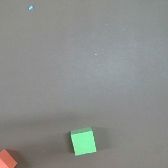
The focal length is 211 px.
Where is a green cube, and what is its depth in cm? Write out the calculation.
Position in the image: (83, 141)
Endpoints: (72, 143), (94, 139)
Size in the image = √((94 − 72)² + (143 − 139)²) = 22 px
Real size ≈ 6.0 cm
Distance = focal length × real size ÷ size in the image = 211 × 6.0 ÷ 22 = 57.5 cm
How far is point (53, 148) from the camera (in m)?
0.629
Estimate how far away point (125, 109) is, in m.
0.610
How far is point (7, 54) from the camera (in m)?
0.597
